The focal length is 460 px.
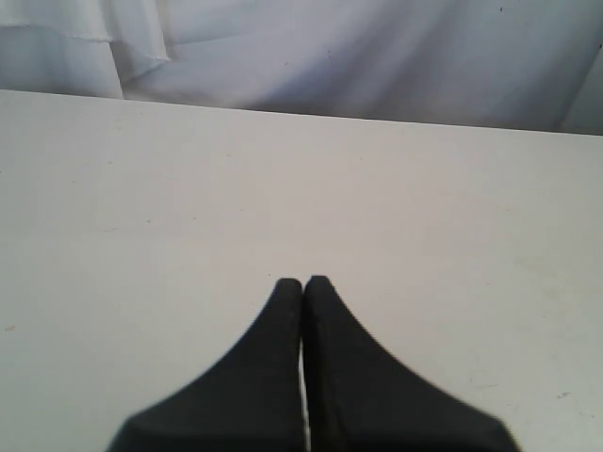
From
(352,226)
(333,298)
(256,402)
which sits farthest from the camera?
(352,226)

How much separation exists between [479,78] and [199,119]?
19.91 inches

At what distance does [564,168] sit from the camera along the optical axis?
590 mm

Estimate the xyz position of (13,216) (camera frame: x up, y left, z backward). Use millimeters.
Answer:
(-10, 271, -443)

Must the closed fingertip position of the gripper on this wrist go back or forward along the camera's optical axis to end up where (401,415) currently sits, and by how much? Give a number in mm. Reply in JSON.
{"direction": "back", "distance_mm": 62}

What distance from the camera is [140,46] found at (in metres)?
0.80

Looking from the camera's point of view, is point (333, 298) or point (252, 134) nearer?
point (333, 298)

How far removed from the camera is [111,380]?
303 millimetres

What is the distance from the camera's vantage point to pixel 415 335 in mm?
347

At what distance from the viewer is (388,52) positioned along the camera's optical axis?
31.87 inches

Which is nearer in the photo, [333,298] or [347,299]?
[333,298]

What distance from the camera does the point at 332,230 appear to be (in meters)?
0.45

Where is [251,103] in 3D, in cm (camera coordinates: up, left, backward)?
(18.8, 8.9, -85.3)

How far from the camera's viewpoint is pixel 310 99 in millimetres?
849

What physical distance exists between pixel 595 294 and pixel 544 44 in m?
0.56

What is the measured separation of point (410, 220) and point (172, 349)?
0.862ft

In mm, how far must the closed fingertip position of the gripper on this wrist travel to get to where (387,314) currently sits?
258

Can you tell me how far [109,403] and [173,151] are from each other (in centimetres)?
34.2

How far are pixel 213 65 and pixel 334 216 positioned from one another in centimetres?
47.1

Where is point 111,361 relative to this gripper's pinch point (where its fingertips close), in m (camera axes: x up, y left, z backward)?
(-0.073, 0.128, -0.195)

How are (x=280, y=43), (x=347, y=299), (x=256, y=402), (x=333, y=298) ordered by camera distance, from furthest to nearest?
(x=280, y=43)
(x=347, y=299)
(x=333, y=298)
(x=256, y=402)

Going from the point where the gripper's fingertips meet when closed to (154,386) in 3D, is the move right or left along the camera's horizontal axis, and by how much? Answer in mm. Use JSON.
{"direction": "left", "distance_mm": 95}

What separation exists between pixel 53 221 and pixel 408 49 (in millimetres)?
625

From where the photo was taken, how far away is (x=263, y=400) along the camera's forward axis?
6.2 centimetres

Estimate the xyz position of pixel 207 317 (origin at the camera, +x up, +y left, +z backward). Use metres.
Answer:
(-0.085, 0.069, -0.350)

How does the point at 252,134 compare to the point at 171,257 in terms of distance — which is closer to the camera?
the point at 171,257

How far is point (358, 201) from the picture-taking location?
0.50 meters
